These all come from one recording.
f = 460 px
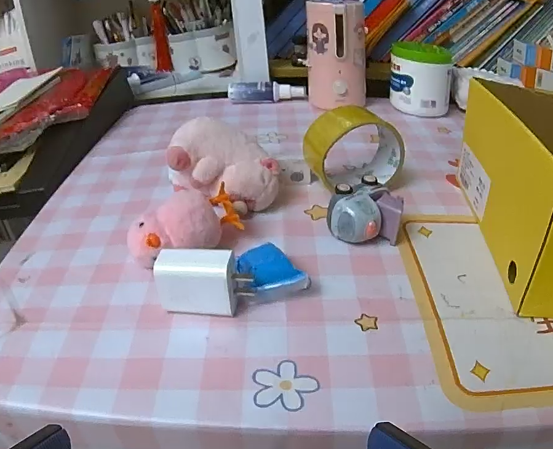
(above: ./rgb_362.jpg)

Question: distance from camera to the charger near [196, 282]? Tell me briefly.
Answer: The depth is 0.291 m.

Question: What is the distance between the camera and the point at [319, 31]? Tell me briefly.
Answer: The depth is 0.599 m.

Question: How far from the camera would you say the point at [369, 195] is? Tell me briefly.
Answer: Roughly 0.370 m from the viewpoint.

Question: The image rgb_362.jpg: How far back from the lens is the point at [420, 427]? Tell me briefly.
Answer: I'd say 0.231 m.

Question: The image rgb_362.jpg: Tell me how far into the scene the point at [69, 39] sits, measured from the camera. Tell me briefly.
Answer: Maybe 0.781 m.

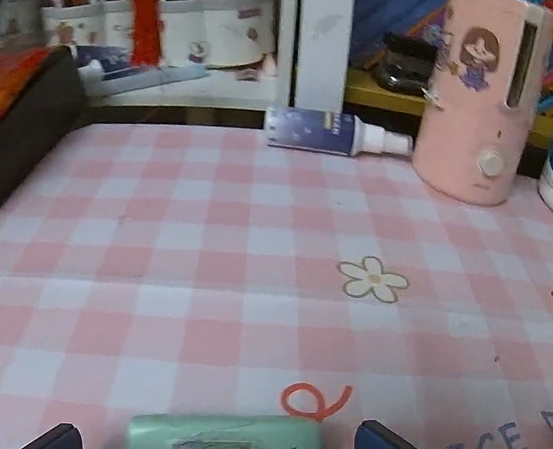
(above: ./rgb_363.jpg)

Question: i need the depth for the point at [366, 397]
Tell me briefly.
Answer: 0.180 m.

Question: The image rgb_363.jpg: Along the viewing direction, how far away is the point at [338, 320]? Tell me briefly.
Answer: Around 0.216 m.

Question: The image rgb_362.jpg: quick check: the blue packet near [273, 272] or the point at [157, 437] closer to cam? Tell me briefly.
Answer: The point at [157, 437].

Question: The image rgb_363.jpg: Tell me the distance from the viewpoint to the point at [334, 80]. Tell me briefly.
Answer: Maybe 0.366 m.

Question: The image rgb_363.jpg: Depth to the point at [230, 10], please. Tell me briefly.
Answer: The point at [230, 10] sits about 0.485 m away.

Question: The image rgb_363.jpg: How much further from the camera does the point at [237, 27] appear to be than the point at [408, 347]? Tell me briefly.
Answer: Roughly 0.291 m.

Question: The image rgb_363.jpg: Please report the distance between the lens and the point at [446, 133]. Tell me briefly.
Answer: About 0.318 m.

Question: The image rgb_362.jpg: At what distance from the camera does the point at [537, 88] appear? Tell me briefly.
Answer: The camera is 0.706 m from the point at [537, 88].

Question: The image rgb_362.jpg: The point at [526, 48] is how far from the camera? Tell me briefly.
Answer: Approximately 0.681 m.

